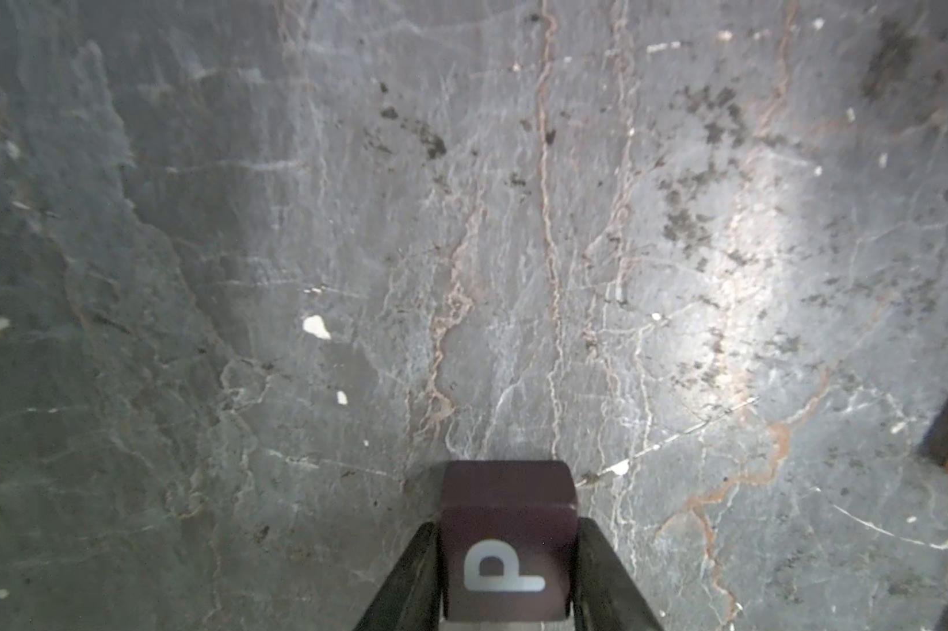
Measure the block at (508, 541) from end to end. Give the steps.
True size ≈ 2.9 cm
Edges: (439, 541), (575, 541)
Size in the image = 575 − 439 = 136 px
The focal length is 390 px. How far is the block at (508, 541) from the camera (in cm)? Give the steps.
Distance from the camera = focal length × true size ÷ size in the image = 390 × 2.9 ÷ 136 = 8.3 cm
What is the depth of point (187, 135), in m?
0.075
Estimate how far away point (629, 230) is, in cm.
8.1
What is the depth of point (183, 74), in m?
0.073
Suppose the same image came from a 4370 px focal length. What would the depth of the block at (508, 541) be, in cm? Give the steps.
Distance from the camera = focal length × true size ÷ size in the image = 4370 × 2.9 ÷ 136 = 93.2 cm
